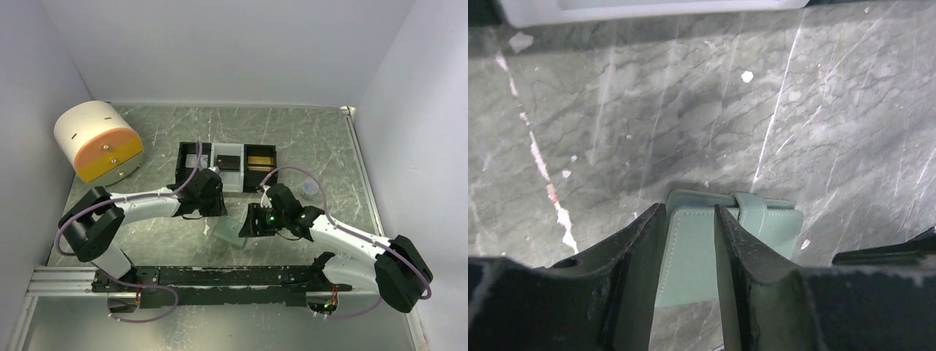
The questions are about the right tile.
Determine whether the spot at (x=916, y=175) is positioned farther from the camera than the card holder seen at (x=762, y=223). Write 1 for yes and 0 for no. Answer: 1
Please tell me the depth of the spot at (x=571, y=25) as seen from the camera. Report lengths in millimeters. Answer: 124
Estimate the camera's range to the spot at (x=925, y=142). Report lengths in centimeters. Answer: 28.3
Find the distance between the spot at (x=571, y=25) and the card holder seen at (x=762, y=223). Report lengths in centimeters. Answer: 15.1
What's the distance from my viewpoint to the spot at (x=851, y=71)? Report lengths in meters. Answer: 0.205
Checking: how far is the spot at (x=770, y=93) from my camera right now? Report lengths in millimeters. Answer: 181
